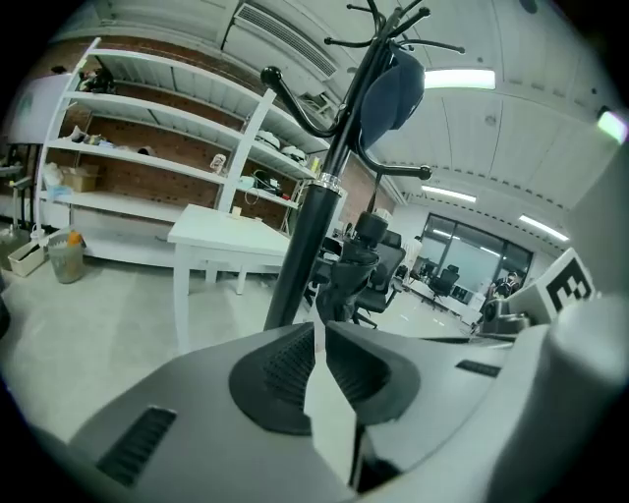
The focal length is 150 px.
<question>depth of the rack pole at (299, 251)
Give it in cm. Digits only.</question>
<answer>20.8</answer>
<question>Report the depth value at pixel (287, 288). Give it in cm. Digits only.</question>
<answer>22.0</answer>
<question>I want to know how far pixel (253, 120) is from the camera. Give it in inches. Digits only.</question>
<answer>40.3</answer>
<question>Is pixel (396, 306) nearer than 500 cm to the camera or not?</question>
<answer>yes</answer>
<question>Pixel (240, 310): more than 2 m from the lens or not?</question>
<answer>no</answer>
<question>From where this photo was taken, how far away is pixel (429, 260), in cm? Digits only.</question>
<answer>384.9</answer>
